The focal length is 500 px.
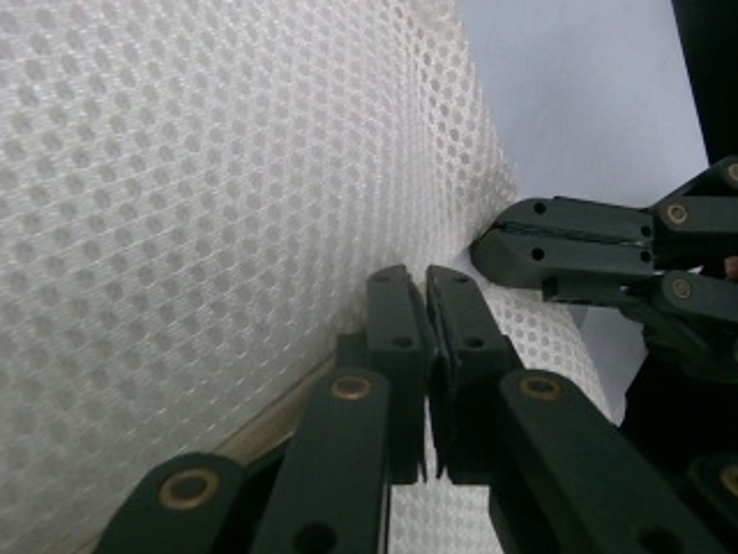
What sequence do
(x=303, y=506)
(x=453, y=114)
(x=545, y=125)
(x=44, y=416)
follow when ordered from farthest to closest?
(x=545, y=125), (x=453, y=114), (x=44, y=416), (x=303, y=506)

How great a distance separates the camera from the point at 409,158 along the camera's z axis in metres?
0.12

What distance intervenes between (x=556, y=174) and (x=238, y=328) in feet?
0.46

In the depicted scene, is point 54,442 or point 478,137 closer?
point 54,442

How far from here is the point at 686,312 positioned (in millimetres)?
120

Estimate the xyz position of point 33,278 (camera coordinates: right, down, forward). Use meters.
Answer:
(-0.051, 0.000, 0.076)

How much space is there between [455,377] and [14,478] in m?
0.07

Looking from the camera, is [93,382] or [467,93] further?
[467,93]

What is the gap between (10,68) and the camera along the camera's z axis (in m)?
0.08

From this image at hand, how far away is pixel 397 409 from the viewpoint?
79 millimetres

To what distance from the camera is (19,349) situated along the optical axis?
0.07m

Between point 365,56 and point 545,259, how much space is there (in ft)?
0.21

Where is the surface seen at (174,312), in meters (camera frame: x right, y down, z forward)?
(-0.034, 0.006, 0.087)

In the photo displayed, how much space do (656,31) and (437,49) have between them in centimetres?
19.4

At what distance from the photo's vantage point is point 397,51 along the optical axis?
0.12 meters

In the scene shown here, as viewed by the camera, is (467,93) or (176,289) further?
(467,93)

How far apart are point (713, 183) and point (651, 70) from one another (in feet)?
0.48

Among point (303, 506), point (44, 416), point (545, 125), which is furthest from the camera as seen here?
point (545, 125)

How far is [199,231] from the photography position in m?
0.09

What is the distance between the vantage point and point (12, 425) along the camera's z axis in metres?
0.07

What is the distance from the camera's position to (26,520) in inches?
2.86

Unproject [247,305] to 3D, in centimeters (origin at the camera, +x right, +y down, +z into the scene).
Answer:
(-2.3, 0.5, 9.5)

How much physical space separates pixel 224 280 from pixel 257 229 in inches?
0.47
